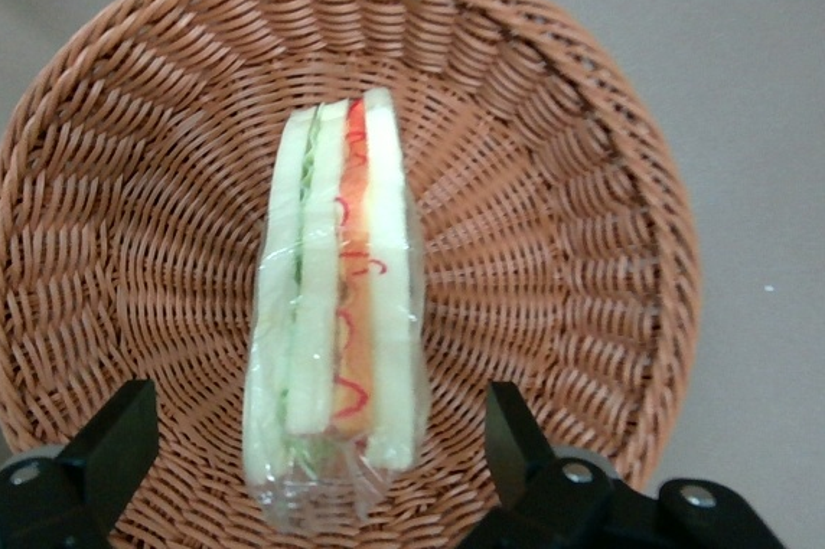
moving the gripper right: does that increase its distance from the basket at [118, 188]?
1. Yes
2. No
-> 1
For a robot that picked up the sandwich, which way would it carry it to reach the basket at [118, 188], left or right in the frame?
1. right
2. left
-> 2
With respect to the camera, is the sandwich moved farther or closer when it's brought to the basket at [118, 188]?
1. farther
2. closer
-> 1
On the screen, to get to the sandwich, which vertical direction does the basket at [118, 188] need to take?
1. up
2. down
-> 2
